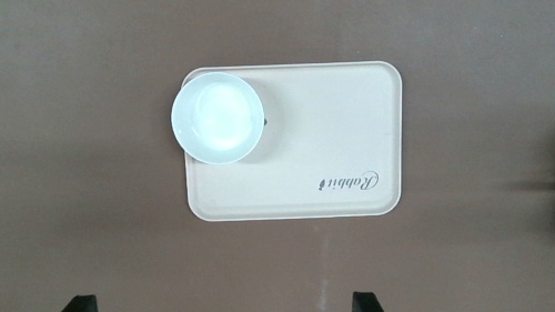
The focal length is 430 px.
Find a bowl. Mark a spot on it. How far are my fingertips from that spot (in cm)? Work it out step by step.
Where the fingertips would meet: pixel (227, 301), depth ≈ 16.4 cm
Bowl: pixel (218, 109), depth ≈ 58.5 cm
Ahead = object depth - fingertip depth = 58.5 - 16.4 = 42.1 cm
Right of the fingertips ≈ -3.9 cm
Down from the fingertips ≈ -10.3 cm
Total distance = sqrt(ahead^2 + right^2 + down^2) = sqrt(42.1^2 + (-3.9)^2 + (-10.3)^2) = 43.5 cm
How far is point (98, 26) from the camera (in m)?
0.588
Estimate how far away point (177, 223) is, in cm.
62.9
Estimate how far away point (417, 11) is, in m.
0.586
